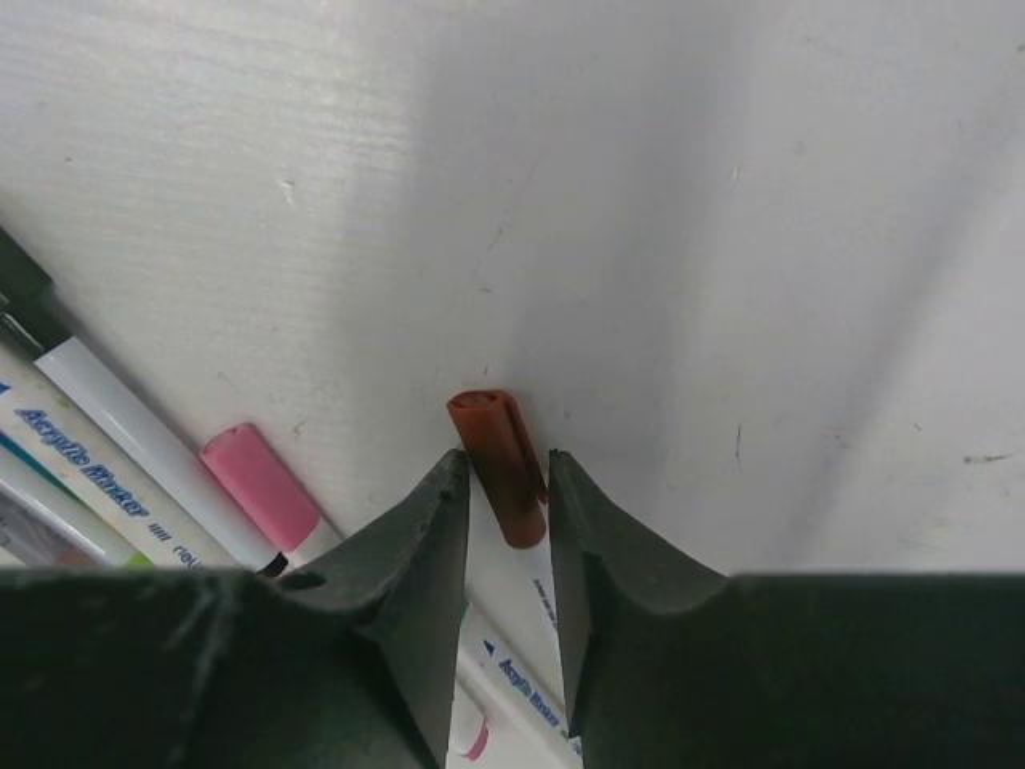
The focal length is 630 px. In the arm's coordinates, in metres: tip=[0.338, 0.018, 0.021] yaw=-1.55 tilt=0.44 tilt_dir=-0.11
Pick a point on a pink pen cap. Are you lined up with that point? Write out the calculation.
Pink pen cap: at (241, 457)
Where the gripper would land: (508, 462)
Offset right in the picture ≈ -0.061 m
Offset up in the picture ≈ 0.005 m
Picture right, in the arm's axes = (cos(yaw), sin(yaw)) = (cos(-1.55), sin(-1.55)) = (0.021, -1.000)
Picture up, in the arm's axes = (-sin(yaw), cos(yaw)) = (1.000, 0.021)
Move = offset right × picture right + offset up × picture up = -0.061 × (0.021, -1.000) + 0.005 × (1.000, 0.021) = (0.004, 0.061) m
New position = tip + move = (0.338, 0.018) + (0.004, 0.061) = (0.342, 0.079) m
Distance to move = √(0.004² + 0.061²) = 0.061 m
Lined up (within 0.02 m)? 0.061 ≥ 0.02, so no
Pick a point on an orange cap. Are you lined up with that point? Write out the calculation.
Orange cap: at (486, 415)
Where the gripper would land: (508, 462)
Offset right in the picture ≈ -0.006 m
Offset up in the picture ≈ 0.016 m
Picture right, in the arm's axes = (cos(yaw), sin(yaw)) = (cos(-1.55), sin(-1.55)) = (0.021, -1.000)
Picture up, in the arm's axes = (-sin(yaw), cos(yaw)) = (1.000, 0.021)
Move = offset right × picture right + offset up × picture up = -0.006 × (0.021, -1.000) + 0.016 × (1.000, 0.021) = (0.016, 0.006) m
New position = tip + move = (0.338, 0.018) + (0.016, 0.006) = (0.354, 0.024) m
Distance to move = √(0.016² + 0.006²) = 0.017 m
Lined up (within 0.02 m)? 0.017 < 0.02, so yes
